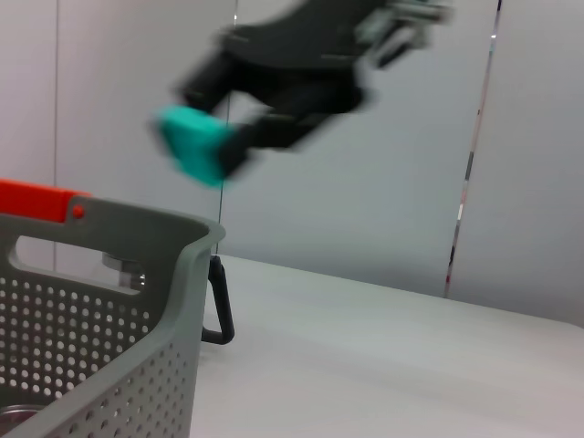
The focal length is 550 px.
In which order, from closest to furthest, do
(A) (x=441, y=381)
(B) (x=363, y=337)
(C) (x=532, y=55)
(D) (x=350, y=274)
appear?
(A) (x=441, y=381)
(B) (x=363, y=337)
(C) (x=532, y=55)
(D) (x=350, y=274)

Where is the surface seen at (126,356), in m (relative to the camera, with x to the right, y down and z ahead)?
(-0.070, 0.059, 0.248)

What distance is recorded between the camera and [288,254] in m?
0.947

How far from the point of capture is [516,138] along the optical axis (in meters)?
0.834

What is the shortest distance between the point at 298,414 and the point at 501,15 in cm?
63.8

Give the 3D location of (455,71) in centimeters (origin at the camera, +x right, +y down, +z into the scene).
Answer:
(25.2, -22.4, 83.3)

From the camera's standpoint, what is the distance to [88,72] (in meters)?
0.581

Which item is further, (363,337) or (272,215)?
(272,215)

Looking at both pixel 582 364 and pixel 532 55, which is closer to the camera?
pixel 582 364

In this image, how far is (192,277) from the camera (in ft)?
0.954

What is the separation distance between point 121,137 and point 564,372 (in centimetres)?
58.2

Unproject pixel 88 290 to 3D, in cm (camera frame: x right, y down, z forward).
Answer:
(-14.2, 4.9, 40.1)

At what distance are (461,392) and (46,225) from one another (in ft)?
1.399

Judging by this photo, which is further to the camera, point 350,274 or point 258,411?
point 350,274

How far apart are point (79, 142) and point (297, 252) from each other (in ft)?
1.472

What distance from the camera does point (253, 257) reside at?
961 mm

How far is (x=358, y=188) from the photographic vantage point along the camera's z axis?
899 millimetres

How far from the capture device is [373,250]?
3.001 feet

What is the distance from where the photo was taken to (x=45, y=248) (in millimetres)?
567

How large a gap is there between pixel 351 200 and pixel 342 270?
0.121 metres

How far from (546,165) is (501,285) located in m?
0.195

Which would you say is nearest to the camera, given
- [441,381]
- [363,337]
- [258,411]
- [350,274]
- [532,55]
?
[258,411]

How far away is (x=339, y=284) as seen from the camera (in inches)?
33.77
